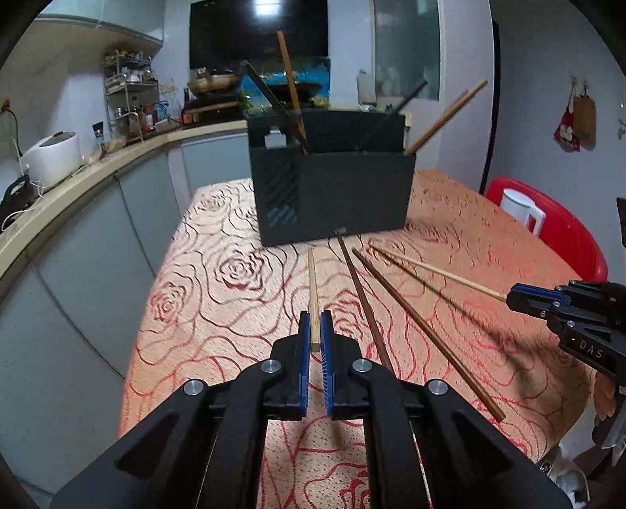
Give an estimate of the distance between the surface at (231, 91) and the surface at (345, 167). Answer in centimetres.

115 centimetres

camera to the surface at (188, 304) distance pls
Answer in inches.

9 inches

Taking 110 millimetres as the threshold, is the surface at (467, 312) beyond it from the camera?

yes

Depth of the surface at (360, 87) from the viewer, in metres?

1.31 metres

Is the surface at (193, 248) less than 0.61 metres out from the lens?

yes

